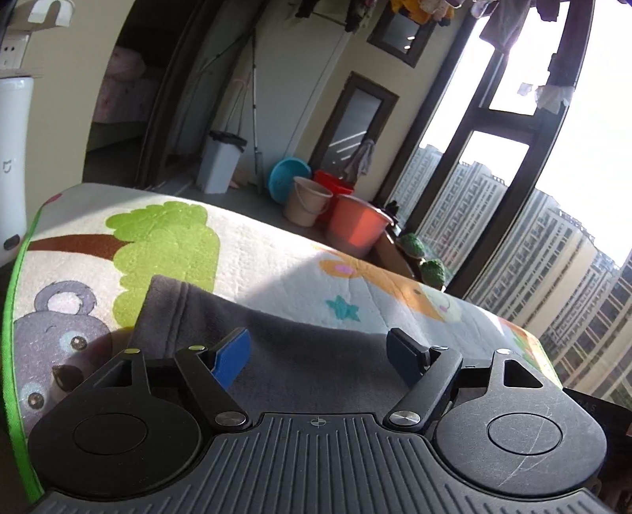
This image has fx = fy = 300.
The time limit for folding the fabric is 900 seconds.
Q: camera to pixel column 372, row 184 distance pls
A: The distance from the camera to pixel column 372, row 184 comes out to 238.0 centimetres.
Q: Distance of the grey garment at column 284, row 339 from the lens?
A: The camera sees the grey garment at column 284, row 339 at a depth of 22.2 centimetres.
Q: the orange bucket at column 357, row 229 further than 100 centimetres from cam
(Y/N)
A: Y
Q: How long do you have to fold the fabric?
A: 900 seconds
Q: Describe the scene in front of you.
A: A dark grey piece of fabric lies on a colourful mat printed with cartoon pictures, just beyond the gripper. Behind it are several buckets and a bin on the floor, with laundry hanging overhead. Large windows on the right look out on tall apartment buildings.
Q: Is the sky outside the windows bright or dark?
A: Bright
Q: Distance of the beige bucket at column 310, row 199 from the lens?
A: The depth of the beige bucket at column 310, row 199 is 187.1 centimetres.
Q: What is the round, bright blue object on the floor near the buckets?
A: A plastic basin or bucket
